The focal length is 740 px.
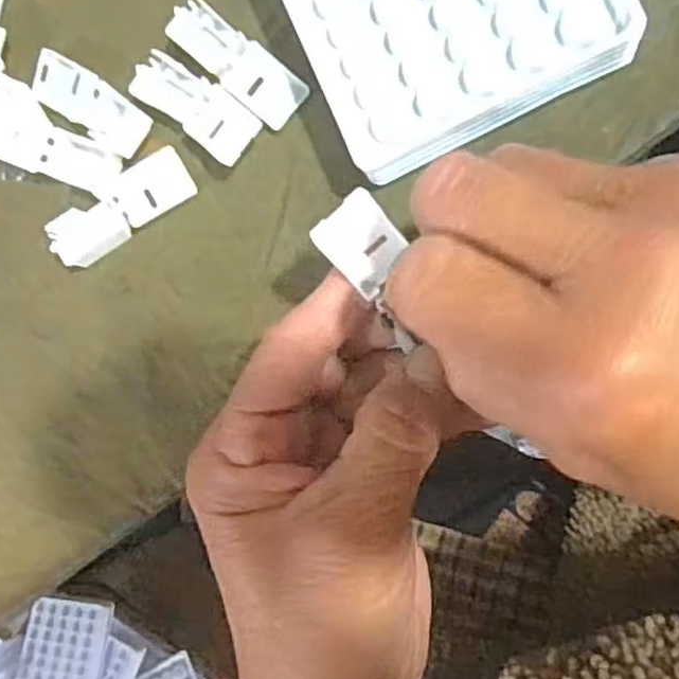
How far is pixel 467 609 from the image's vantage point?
1.227 ft

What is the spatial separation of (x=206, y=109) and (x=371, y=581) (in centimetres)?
17.3

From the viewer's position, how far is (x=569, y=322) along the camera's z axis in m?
0.138

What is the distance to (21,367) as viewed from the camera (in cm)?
29.1

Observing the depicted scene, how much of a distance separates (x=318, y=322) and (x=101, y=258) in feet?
0.363

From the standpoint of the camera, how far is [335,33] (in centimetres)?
24.2

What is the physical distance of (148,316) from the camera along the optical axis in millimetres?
278

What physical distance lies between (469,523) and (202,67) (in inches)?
10.55

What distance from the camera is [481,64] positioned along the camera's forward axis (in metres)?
0.230

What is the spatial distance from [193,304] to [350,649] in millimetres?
137

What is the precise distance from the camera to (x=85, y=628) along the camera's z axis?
2.283 feet

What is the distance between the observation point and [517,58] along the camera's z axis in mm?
227

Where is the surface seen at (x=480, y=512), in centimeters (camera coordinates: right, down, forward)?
(7.7, 9.4, 40.0)

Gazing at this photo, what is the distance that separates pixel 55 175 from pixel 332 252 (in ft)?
0.455

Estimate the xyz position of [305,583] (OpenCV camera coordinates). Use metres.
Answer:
(-0.008, 0.063, 0.192)

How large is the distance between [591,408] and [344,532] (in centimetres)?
8.0

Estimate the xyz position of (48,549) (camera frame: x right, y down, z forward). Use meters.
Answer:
(-0.111, 0.080, 0.286)

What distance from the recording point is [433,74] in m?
0.234
